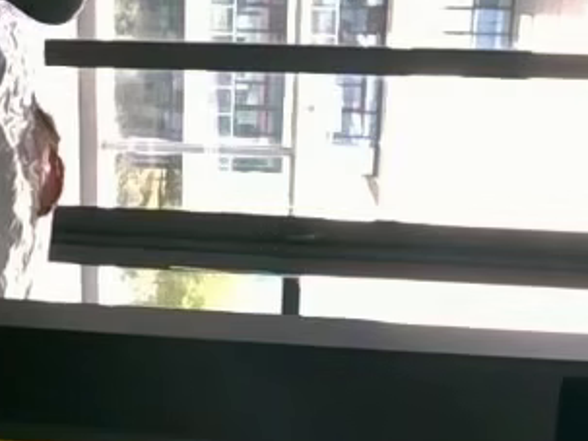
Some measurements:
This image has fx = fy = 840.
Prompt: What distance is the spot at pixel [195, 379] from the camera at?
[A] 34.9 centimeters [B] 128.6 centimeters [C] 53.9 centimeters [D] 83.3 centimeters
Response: [A]

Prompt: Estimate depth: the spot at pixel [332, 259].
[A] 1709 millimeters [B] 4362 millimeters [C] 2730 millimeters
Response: [A]

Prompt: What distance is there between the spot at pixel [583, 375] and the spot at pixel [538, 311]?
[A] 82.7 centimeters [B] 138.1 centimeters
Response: [B]

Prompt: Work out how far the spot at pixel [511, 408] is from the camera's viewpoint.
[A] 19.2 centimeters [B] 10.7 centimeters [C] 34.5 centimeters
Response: [C]

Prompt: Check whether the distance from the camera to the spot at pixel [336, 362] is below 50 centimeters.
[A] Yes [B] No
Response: [A]

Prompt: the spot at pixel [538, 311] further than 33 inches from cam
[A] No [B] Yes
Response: [B]

